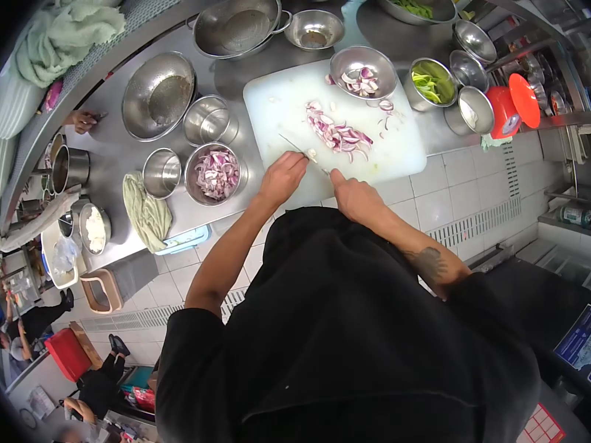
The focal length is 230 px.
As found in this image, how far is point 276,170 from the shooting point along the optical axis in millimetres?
448

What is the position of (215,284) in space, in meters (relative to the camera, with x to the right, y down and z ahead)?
(-0.142, 0.109, 0.374)

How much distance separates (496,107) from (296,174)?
0.682 m

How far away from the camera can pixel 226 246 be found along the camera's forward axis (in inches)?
15.92

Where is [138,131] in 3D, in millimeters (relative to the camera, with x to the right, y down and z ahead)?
(-407, -230, 451)

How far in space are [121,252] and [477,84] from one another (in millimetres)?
1214

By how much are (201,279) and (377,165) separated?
0.449 meters

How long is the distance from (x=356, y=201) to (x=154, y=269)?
5.053 ft

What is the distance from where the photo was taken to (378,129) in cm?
49.2

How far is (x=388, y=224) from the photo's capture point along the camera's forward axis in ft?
1.237

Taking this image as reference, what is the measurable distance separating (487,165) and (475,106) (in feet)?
4.105

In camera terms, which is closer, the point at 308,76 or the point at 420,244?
the point at 420,244

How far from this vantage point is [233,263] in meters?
0.414

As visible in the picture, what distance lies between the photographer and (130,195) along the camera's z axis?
0.526m

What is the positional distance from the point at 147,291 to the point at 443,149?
2.256m

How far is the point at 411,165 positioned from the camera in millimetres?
502

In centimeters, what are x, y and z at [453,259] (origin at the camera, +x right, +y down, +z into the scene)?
(27.6, 6.5, 32.7)

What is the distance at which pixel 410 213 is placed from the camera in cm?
136.1

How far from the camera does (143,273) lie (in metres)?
1.273
